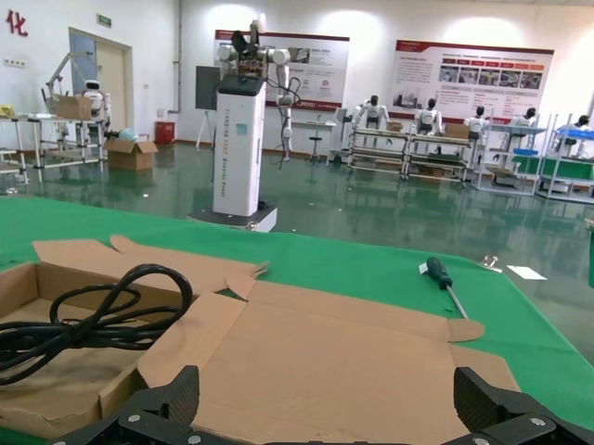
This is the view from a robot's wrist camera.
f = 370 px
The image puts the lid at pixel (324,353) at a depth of 36 centimetres.
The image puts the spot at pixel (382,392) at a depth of 32 centimetres.
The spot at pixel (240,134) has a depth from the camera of 248 centimetres.
